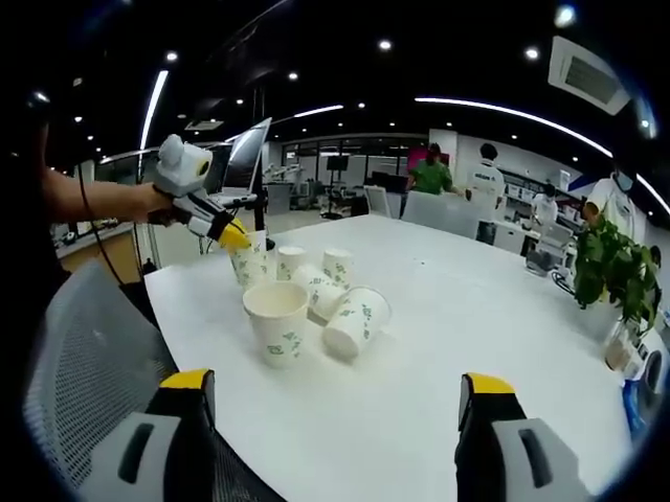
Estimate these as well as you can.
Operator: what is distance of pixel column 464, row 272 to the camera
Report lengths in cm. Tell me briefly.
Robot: Maybe 56.9 centimetres.
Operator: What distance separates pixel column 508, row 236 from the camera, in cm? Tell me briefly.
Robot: It's 203.5 centimetres away.
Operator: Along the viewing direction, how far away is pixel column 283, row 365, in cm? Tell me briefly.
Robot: It's 24.9 centimetres away.
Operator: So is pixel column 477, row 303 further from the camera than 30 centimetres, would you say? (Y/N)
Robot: Y
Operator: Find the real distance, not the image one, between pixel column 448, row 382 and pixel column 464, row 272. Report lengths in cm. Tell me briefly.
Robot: 43.3 centimetres or so.
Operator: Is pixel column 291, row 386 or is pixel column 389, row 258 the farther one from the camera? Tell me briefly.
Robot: That's pixel column 389, row 258.
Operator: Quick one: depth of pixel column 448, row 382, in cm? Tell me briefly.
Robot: I'd estimate 22.8 centimetres.
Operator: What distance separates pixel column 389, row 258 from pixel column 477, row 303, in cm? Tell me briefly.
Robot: That's roughly 28.8 centimetres.
